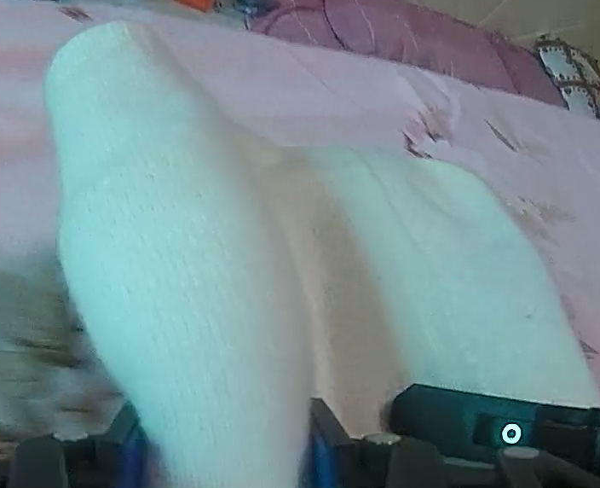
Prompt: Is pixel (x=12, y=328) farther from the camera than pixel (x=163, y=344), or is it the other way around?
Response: Pixel (x=12, y=328) is further away.

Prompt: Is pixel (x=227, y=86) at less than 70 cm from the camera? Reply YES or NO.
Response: YES

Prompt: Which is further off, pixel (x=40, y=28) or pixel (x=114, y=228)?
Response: pixel (x=40, y=28)

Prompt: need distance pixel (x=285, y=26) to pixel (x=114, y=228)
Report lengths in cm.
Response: About 144.5 cm.

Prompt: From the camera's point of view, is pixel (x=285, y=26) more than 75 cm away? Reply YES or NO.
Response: YES

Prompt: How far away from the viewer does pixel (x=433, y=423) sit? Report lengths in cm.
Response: I'd say 16.2 cm.

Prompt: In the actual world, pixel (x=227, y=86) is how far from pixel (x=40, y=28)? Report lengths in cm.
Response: Approximately 14.2 cm.

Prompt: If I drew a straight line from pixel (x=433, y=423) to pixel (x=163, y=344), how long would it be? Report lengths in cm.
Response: 7.6 cm or so.

